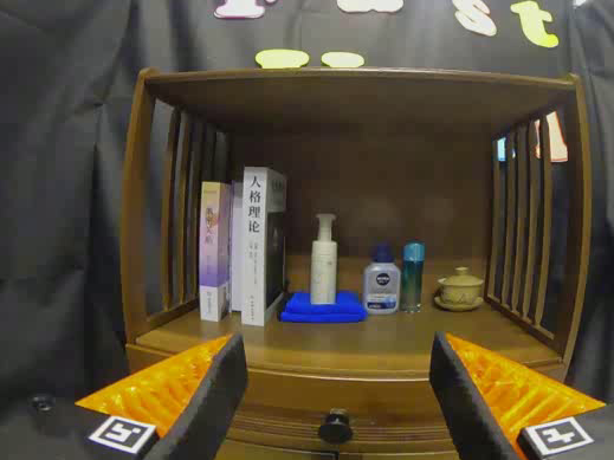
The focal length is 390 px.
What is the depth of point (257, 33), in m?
1.397
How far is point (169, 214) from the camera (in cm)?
51.3
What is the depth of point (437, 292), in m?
0.708
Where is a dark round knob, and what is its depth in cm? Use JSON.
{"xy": [336, 432], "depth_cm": 34.9}
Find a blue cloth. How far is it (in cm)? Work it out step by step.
Location: (342, 310)
Edges: (285, 306), (363, 306)
Span in pixels = 363 - 285 = 78 px
True span ≈ 12.2 cm
Depth = focal length × true span / span in pixels = 390 × 12.2 / 78 = 61.0 cm
